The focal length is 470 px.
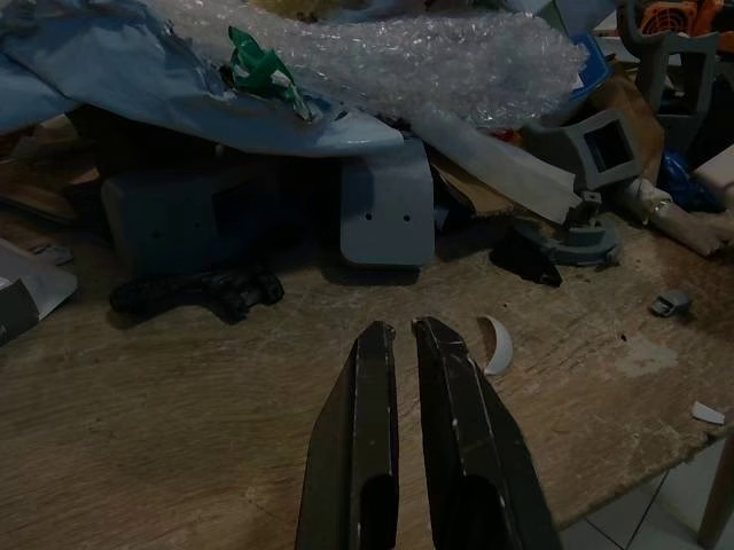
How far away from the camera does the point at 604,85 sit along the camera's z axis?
35.5 cm

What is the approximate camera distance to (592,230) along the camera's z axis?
268mm

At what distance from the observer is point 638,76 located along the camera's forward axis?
39.8cm

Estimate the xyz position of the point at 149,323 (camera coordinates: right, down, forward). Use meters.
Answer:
(-0.099, 0.022, 0.208)

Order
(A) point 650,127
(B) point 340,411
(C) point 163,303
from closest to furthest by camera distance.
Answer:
(B) point 340,411, (C) point 163,303, (A) point 650,127

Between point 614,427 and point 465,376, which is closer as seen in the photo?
point 465,376

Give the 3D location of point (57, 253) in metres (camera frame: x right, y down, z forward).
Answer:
(-0.161, -0.011, 0.237)

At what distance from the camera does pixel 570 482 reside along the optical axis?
161 millimetres

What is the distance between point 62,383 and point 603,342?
233 millimetres

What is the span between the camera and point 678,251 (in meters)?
0.284

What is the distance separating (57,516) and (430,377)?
130 mm

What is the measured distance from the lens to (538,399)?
19.0 cm

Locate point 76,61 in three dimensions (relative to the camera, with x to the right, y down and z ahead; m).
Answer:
(-0.099, -0.072, 0.156)

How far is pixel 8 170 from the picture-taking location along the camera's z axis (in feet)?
0.951

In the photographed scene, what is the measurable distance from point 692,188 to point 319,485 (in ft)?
1.238

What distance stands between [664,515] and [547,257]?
0.919 metres

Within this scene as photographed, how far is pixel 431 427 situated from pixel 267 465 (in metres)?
0.093

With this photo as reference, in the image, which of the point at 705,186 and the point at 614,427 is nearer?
the point at 614,427

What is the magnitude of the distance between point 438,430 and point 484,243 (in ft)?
0.682

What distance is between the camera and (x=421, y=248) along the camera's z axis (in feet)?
0.770

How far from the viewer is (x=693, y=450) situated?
6.91 inches

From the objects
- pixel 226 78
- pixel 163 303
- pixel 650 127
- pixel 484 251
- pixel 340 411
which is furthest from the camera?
pixel 650 127
